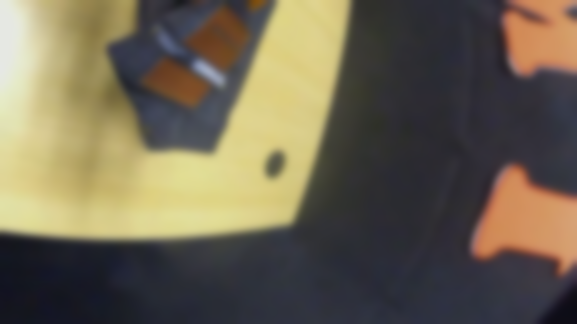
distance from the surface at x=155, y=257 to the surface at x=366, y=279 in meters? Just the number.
0.539
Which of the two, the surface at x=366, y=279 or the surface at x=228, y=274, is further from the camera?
surface at x=228, y=274
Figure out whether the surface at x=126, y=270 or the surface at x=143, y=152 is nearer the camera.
surface at x=143, y=152
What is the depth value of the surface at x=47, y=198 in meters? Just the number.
0.209
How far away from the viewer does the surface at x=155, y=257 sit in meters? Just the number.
0.636
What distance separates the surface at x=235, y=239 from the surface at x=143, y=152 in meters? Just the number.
0.505
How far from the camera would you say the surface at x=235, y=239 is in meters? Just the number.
0.729
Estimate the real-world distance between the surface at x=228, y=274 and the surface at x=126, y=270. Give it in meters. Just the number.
0.281
